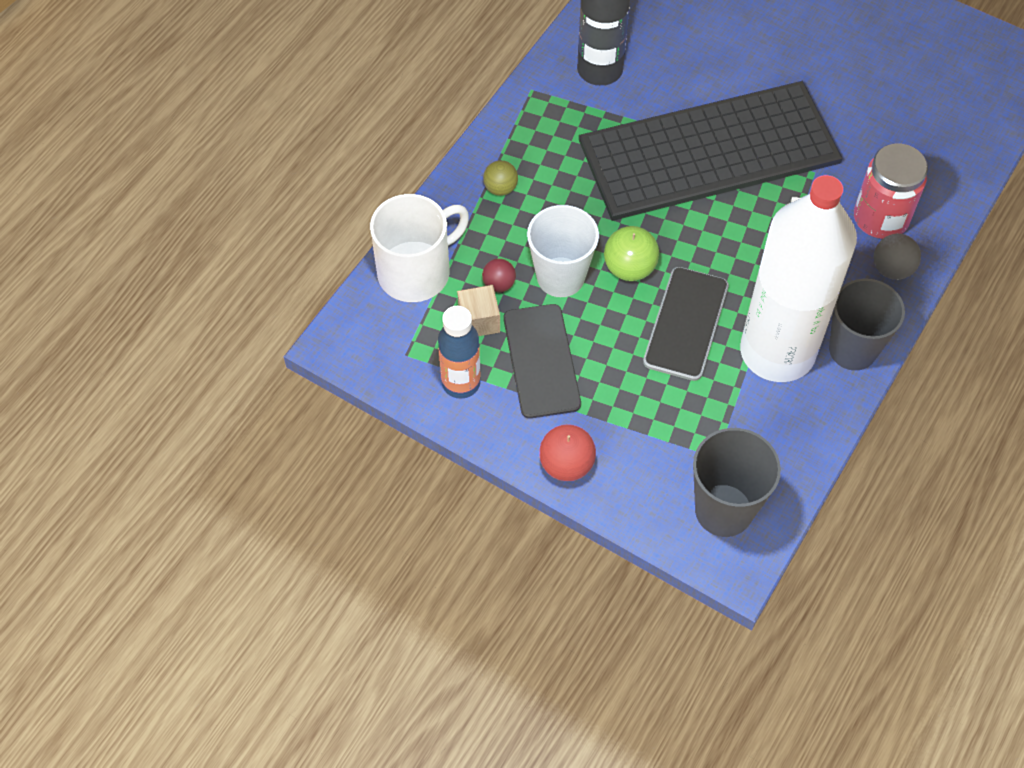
[INFO] the bottle at (798, 283) z-depth: 5 feet
[INFO] the block at (481, 309) distance from lens: 6 feet
[INFO] the jar at (891, 190) camera distance: 6 feet
[INFO] the cup at (733, 479)/the spot at pixel (951, 299) farther from lens: The spot at pixel (951, 299)
[INFO] measured distance the block at (481, 309) to the spot at pixel (951, 299): 4 feet
[INFO] depth at the spot at pixel (779, 95): 6 feet
[INFO] the spot at pixel (830, 333) depth estimate: 6 feet
[INFO] the spot at pixel (353, 255) z distance from camera: 9 feet
